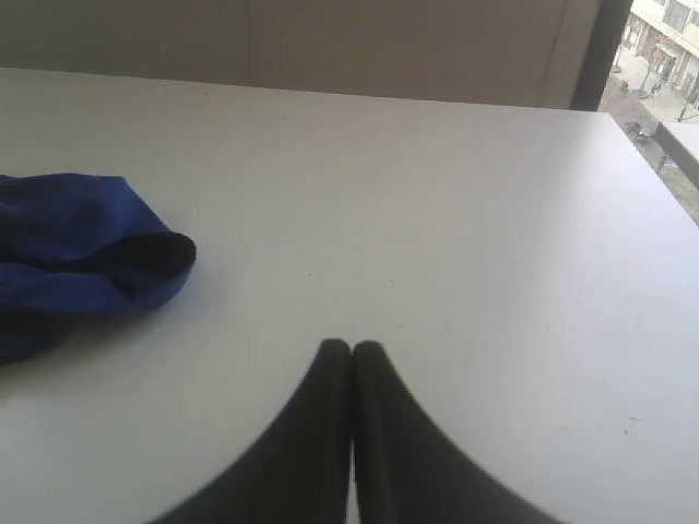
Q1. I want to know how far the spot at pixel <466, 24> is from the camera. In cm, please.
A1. 86.2 centimeters

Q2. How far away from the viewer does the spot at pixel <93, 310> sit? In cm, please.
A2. 33.9 centimeters

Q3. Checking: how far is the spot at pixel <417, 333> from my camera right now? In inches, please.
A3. 14.1 inches

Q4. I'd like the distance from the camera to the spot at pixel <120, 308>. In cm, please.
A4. 34.6 centimeters

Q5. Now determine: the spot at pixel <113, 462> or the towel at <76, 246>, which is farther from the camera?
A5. the towel at <76, 246>

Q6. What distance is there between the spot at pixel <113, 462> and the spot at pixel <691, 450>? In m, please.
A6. 0.304 meters

